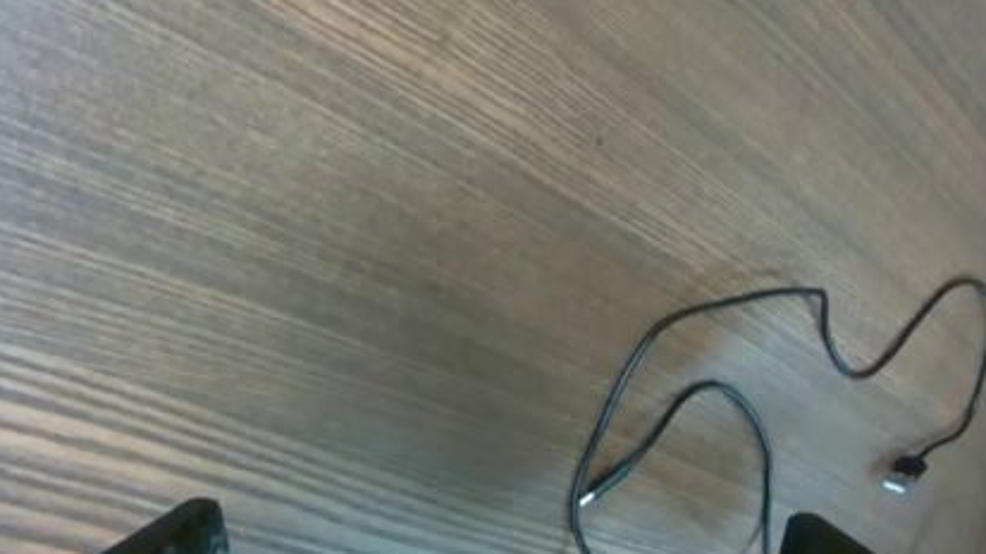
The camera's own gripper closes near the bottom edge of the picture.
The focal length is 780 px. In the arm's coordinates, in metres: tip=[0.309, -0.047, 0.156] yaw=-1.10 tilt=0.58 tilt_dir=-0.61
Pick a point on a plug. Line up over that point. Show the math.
Plug: at (908, 469)
Spot straight below the gripper: (237, 283)
Offset right in the image ≈ 0.375 m
Offset up in the image ≈ -0.152 m
Image right, in the arm's axes = (cos(yaw), sin(yaw)) = (cos(-1.10), sin(-1.10)) = (0.454, -0.891)
Image up, in the arm's axes = (-sin(yaw), cos(yaw)) = (0.891, 0.454)
Move = offset right × image right + offset up × image up = 0.375 × (0.454, -0.891) + (-0.152) × (0.891, 0.454) = (0.035, -0.403) m
New position = tip + move = (0.309, -0.047) + (0.035, -0.403) = (0.344, -0.450) m
Distance to move = √(0.035² + (-0.403)²) = 0.405 m
Lined up already (within 0.02 m)? 0.405 ≥ 0.02, so no
